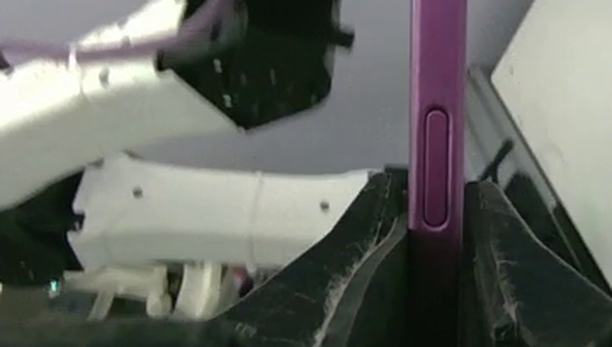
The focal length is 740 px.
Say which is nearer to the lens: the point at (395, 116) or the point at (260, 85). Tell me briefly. the point at (260, 85)
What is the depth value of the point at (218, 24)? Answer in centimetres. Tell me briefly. The depth is 31.8 centimetres.
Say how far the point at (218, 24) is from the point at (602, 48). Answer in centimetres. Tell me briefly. Close to 37.5 centimetres.
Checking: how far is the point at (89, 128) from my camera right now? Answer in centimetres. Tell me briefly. It's 40.6 centimetres away.
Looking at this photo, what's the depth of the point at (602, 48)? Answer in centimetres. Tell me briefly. About 56.7 centimetres.
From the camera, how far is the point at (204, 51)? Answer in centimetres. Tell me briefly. That's 33.2 centimetres.
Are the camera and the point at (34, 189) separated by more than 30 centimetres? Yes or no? Yes
